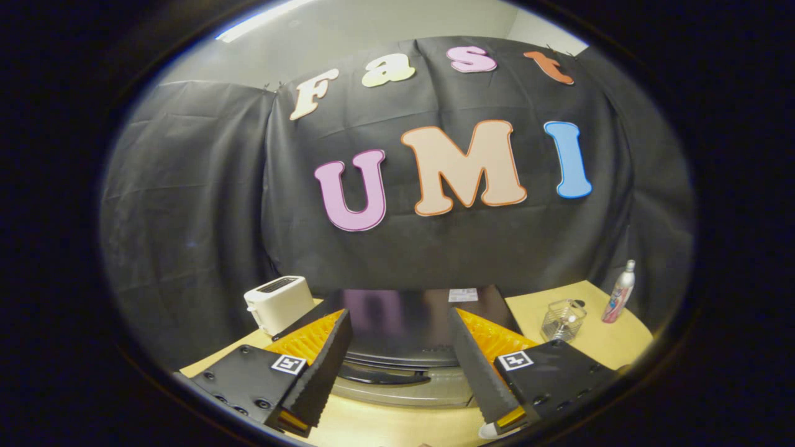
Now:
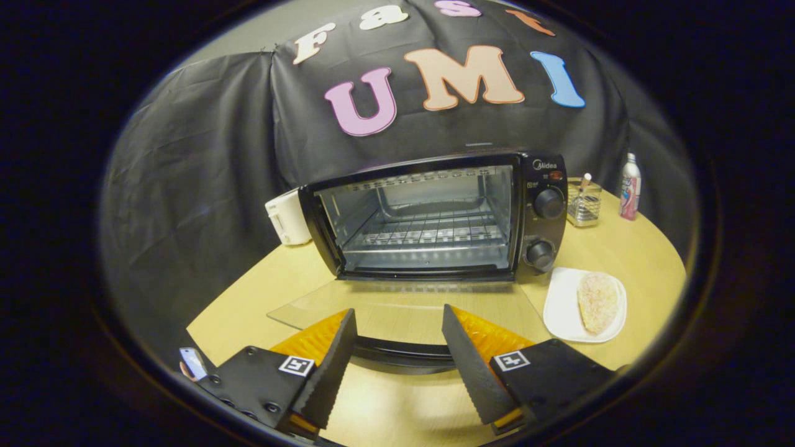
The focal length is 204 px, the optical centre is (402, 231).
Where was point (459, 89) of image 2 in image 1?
[456, 188]
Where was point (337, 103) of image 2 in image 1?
[326, 186]
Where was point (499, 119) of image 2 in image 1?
[495, 224]
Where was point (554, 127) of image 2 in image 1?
[553, 228]
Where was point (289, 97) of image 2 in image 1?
[281, 162]
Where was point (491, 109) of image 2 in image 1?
[488, 212]
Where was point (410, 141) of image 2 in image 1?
[397, 245]
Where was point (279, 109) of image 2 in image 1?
[269, 175]
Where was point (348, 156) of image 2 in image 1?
[333, 249]
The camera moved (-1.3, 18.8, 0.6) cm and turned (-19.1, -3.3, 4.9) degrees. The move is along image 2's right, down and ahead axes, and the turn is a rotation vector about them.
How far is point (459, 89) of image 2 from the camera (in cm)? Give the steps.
Match in image 1: (456, 188)
Lens distortion: too large to triangulate
Estimated depth ≈ 48.3 cm
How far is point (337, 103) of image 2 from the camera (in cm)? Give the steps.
Match in image 1: (326, 186)
Lens distortion: too large to triangulate
Estimated depth ≈ 62.3 cm
